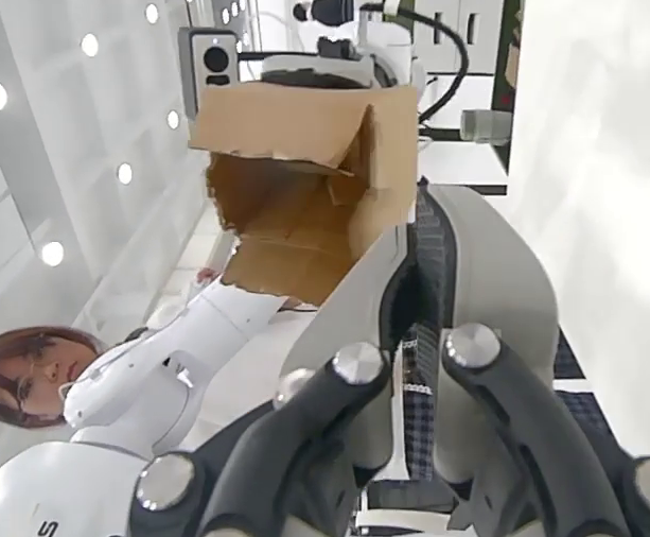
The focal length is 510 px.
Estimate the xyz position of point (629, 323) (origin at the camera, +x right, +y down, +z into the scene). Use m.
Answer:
(0.261, 0.050, 0.401)

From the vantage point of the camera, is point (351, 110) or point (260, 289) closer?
point (351, 110)

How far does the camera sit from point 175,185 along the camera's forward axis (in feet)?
22.03

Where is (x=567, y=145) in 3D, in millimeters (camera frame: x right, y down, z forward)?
(256, -132, 494)

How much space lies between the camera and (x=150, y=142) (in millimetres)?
6222

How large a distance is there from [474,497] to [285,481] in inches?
1.46

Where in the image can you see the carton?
(303, 161)

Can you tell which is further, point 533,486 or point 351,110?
point 351,110

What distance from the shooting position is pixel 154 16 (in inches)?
235.82

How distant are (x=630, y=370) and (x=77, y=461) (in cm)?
51.1

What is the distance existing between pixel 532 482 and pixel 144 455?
0.63 m

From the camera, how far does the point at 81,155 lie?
5214mm

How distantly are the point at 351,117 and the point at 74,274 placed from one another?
18.301 ft

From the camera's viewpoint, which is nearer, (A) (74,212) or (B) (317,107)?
(B) (317,107)

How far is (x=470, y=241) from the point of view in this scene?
9.7 centimetres

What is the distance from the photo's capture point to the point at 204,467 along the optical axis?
0.261ft

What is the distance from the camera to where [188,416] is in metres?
0.67

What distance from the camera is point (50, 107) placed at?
190.00 inches
